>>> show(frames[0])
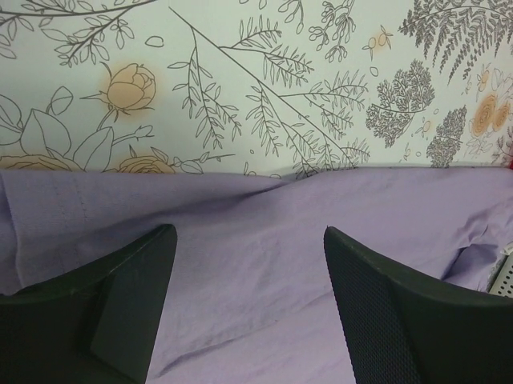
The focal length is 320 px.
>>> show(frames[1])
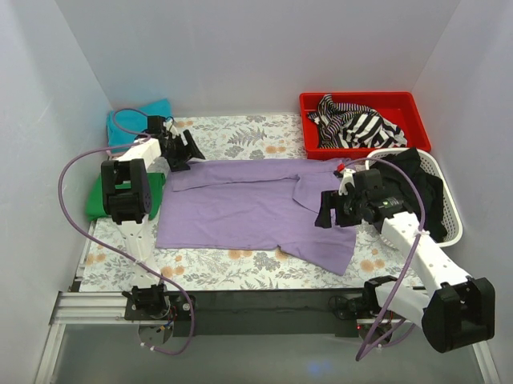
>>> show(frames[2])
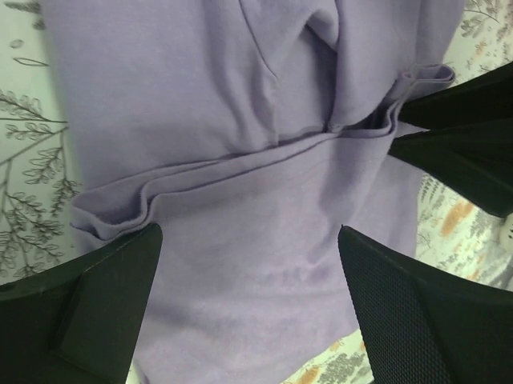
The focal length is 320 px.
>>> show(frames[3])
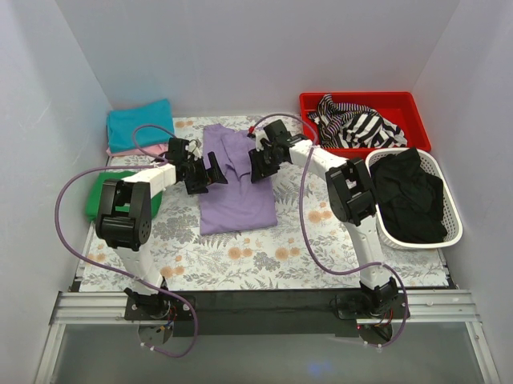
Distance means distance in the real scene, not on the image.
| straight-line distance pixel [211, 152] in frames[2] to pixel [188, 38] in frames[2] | 49 millimetres |
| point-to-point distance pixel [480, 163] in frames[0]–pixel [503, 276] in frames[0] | 354 millimetres |
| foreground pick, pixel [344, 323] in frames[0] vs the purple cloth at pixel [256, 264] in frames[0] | pixel [344, 323] in frames[0] |
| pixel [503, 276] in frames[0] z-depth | 556 millimetres |
